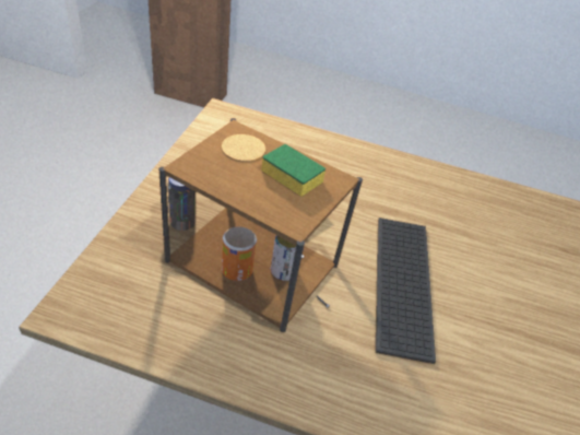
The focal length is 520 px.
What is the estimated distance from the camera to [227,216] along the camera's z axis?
1351 millimetres

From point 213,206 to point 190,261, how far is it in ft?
0.727

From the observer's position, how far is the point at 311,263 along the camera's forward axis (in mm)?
1267

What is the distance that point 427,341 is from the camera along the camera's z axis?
3.736 feet

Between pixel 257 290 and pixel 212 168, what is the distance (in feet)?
0.986

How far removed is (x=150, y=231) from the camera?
1.296 meters

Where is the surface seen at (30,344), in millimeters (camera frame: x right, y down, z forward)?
(-984, 481, 1921)

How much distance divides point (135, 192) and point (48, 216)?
1.256 metres

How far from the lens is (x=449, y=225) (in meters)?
1.460

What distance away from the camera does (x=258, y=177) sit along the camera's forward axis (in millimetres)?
1067

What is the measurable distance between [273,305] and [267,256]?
0.150m

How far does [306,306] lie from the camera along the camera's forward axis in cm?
118.5

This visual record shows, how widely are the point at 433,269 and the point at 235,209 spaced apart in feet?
1.940

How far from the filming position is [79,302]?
3.648 feet

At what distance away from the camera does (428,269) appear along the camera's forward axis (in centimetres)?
130.4

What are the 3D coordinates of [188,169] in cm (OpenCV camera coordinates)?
(-20.5, -9.5, 105.6)

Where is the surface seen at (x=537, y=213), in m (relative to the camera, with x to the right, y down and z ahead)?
(0.726, -0.010, 1.551)

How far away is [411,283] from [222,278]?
1.487 feet
